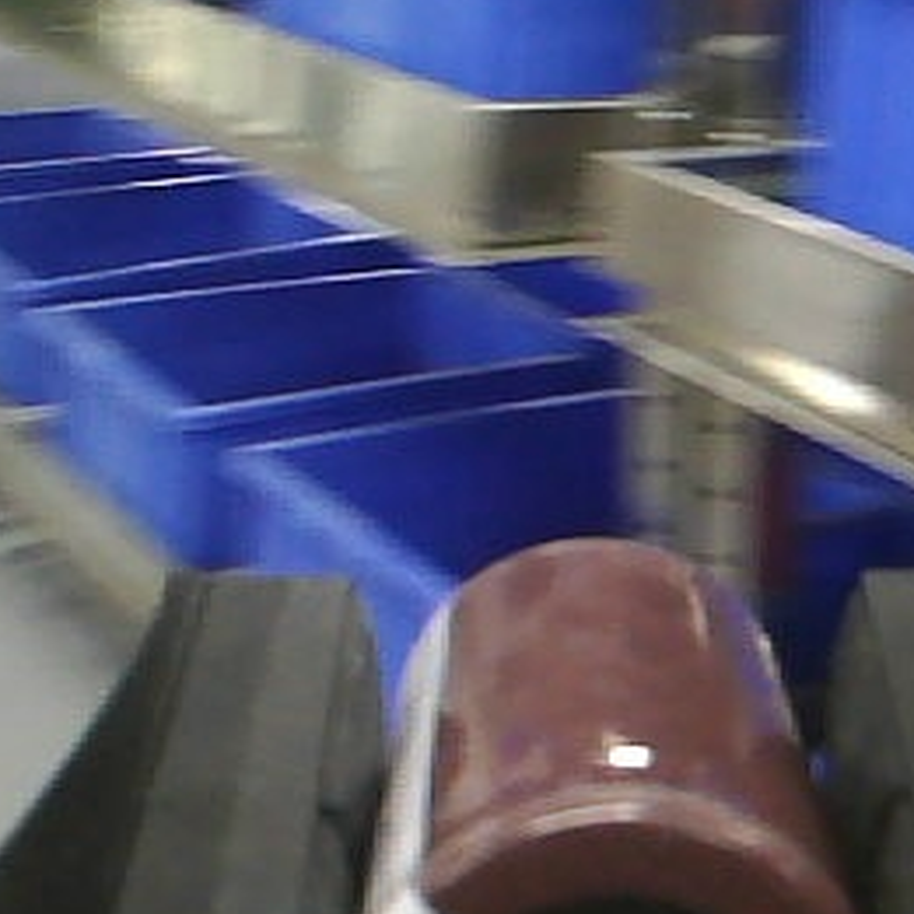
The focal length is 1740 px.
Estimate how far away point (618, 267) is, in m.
0.93
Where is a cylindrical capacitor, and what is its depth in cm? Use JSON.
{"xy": [621, 793], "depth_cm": 9.6}
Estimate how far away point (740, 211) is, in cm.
88.0
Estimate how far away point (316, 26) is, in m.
1.25
